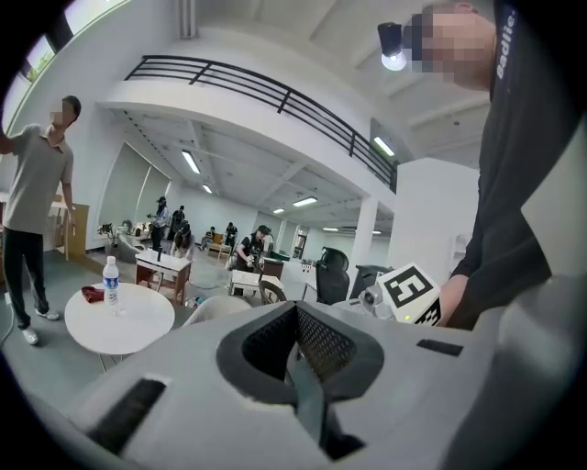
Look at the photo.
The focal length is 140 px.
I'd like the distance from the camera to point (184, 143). 2.27 metres
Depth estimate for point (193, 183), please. 4.66 metres
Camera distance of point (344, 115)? 2.33 metres
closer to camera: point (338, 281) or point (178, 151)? point (338, 281)
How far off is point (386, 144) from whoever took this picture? 3.08 metres
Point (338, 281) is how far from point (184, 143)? 3.79 metres
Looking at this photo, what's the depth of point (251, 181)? 3.89 metres
